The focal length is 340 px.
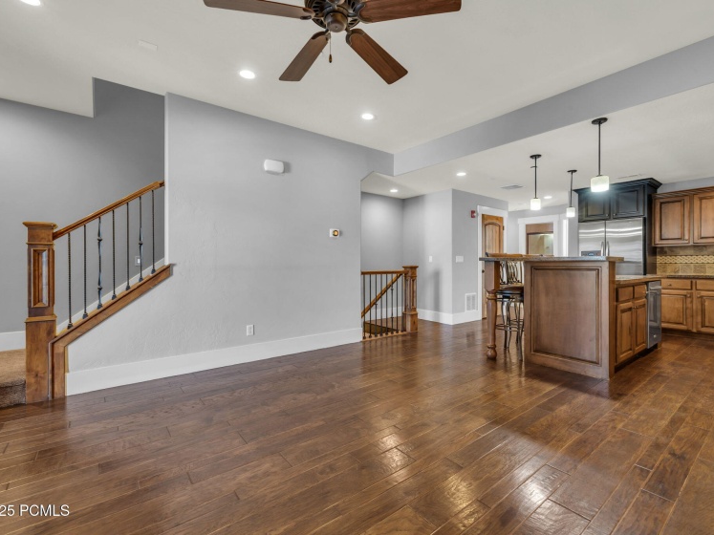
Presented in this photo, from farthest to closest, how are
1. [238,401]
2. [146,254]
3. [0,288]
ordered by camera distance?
[146,254], [0,288], [238,401]

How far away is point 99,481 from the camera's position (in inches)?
72.2

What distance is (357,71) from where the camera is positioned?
3.08 metres

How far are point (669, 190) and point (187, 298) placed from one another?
760 cm

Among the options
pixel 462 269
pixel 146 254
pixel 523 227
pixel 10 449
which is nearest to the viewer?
pixel 10 449

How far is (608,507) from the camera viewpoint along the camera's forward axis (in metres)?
1.52

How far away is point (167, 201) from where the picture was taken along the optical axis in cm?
359

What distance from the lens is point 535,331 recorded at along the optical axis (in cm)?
371

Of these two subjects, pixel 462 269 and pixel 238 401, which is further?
pixel 462 269

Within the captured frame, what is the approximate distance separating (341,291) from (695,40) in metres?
4.19

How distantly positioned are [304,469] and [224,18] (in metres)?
3.02

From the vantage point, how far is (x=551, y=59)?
286 centimetres

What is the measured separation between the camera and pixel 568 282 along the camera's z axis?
11.3ft

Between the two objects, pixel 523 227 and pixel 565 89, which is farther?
pixel 523 227

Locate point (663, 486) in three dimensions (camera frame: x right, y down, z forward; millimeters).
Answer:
(1537, 1096, 1659)

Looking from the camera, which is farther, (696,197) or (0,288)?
(696,197)

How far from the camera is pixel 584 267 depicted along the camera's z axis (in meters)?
3.29

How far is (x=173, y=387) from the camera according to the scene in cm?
326

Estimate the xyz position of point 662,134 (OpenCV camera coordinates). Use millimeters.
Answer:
(3351, -1460, 3625)

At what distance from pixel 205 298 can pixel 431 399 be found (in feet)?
8.48

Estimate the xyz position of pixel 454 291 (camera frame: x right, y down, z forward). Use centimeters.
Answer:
(189, 46, 653)

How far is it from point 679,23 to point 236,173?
4078 mm

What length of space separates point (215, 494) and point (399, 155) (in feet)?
16.1
